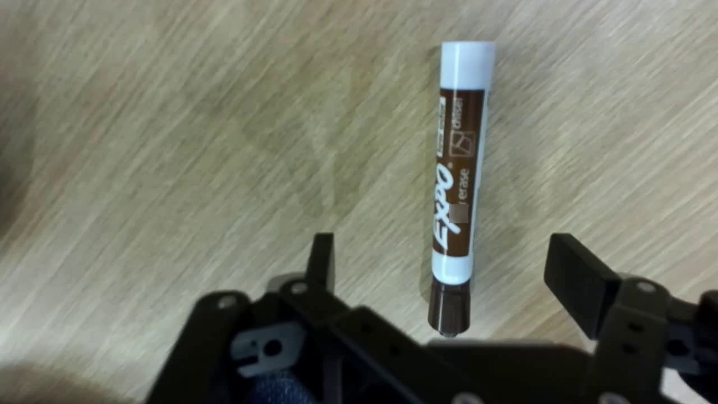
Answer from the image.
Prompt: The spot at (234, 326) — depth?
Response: 100 mm

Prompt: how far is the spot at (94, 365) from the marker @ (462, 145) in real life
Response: 202 mm

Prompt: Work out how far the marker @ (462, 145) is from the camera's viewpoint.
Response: 152 mm

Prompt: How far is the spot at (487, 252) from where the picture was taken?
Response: 182 mm

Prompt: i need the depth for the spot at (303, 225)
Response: 177 mm

